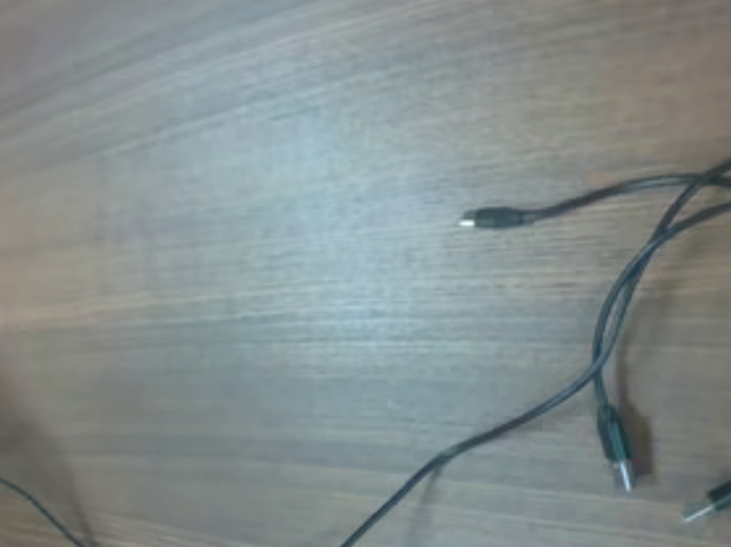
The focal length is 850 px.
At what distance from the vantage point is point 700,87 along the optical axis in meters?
0.33

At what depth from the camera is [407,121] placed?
402mm

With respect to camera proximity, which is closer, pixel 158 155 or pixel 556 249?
pixel 556 249

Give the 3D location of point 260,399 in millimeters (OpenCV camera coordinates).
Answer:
(-56, 68, 455)

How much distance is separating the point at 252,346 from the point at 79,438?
0.534ft

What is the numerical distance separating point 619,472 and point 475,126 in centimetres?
16.2

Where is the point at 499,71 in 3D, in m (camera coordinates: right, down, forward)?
(0.058, -0.087, 0.375)

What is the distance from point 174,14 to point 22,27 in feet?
0.47

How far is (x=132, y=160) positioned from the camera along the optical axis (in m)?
0.51

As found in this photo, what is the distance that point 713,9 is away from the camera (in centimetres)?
32.4

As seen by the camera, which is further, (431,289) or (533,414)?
(431,289)

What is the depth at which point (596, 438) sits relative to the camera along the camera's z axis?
349 mm

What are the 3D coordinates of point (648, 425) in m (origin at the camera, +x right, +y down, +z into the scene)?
(0.115, 0.062, 0.336)

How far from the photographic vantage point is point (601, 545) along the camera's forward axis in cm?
34.7

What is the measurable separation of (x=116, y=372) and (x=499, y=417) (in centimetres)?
25.8

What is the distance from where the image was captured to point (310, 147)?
1.426 feet

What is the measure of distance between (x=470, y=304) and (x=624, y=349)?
2.89 inches

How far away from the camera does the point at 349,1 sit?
42.0 centimetres

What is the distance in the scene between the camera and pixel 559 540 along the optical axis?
0.36 metres

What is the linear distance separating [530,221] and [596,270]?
36 millimetres

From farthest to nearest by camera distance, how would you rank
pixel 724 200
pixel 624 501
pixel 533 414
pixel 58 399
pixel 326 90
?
1. pixel 58 399
2. pixel 326 90
3. pixel 533 414
4. pixel 624 501
5. pixel 724 200

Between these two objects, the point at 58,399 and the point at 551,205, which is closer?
the point at 551,205

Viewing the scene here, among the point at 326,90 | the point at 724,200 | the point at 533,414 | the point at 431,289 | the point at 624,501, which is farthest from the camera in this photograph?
the point at 326,90
